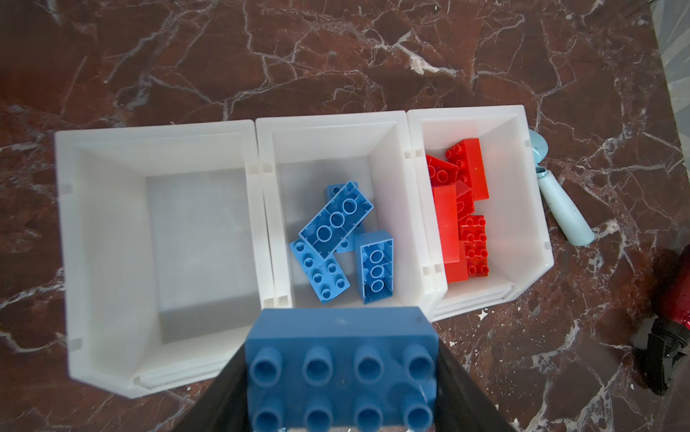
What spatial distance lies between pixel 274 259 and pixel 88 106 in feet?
0.765

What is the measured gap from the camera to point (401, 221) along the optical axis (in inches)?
8.35

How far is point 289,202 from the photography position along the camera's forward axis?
0.250m

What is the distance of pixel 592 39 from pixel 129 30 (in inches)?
23.66

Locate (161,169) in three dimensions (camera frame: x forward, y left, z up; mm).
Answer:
(214, 161, 38)

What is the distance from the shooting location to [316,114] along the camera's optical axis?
0.267 m

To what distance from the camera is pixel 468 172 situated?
0.261 m

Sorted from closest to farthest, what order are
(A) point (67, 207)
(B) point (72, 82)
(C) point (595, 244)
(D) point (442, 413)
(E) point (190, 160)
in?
1. (D) point (442, 413)
2. (A) point (67, 207)
3. (E) point (190, 160)
4. (B) point (72, 82)
5. (C) point (595, 244)

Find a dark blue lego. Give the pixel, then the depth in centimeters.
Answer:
[341,337], 7.7 centimeters

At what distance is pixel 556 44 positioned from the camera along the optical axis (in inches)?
13.62

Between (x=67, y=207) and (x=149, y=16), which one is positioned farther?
(x=149, y=16)

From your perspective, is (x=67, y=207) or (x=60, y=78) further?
(x=60, y=78)

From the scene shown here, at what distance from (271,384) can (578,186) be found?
0.439m

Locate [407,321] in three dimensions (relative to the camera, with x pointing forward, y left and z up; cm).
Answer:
(8.6, -2.3, -3.5)

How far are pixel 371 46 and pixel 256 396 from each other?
32.6 centimetres

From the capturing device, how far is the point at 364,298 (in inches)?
9.25

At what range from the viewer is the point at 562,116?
33.7 centimetres

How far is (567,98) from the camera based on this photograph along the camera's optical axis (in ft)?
1.120
